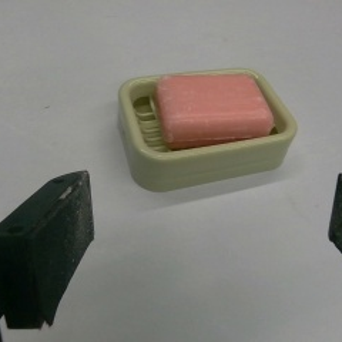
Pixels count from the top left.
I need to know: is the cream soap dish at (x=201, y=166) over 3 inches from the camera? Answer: yes
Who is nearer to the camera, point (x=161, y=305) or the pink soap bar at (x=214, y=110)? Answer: point (x=161, y=305)
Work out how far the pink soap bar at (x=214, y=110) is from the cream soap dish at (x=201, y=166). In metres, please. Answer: 0.038 metres
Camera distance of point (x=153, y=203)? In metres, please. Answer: 0.210 metres
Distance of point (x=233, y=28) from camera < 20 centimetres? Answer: no
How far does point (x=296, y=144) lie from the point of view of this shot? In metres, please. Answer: 0.257 metres
